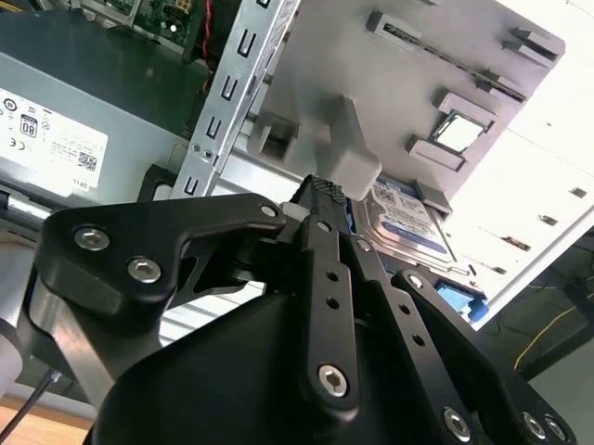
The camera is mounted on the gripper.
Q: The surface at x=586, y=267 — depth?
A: 1405 mm.
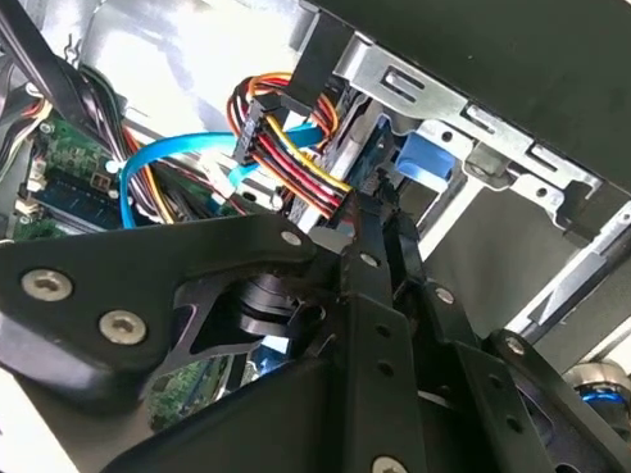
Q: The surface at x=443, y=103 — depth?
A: 134 mm.
